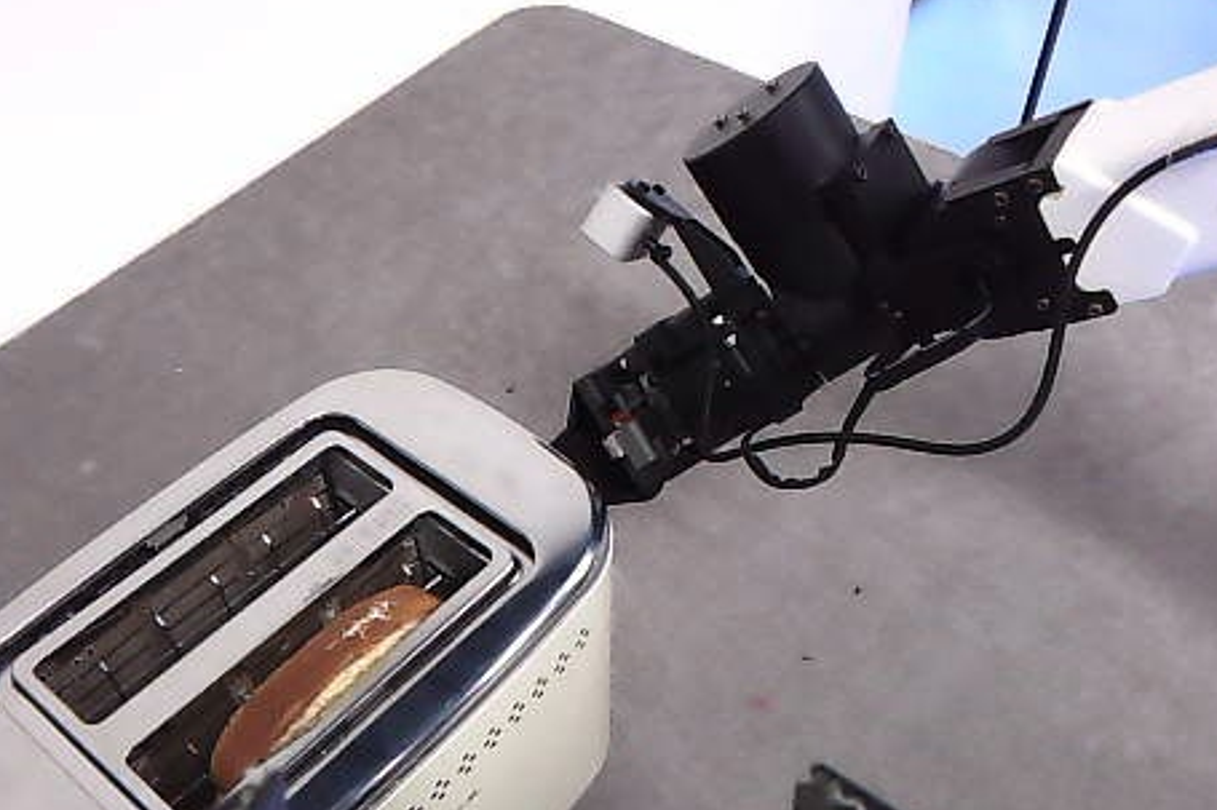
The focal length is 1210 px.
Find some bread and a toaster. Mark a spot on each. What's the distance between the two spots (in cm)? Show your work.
Bread: pixel (300, 691), depth: about 40.9 cm
Toaster: pixel (52, 744), depth: about 40.2 cm
Offset in the image plane: about 8.2 cm
Depth offset = 40.9 - 40.2 = 0.7 cm
Straight-line distance = sqrt(offset in the image plane^2 + depth offset^2) = sqrt(8.2^2 + 0.7^2) = 8.2 cm
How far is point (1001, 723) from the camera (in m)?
0.60
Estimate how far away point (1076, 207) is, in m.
0.43
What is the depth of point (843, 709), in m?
0.61
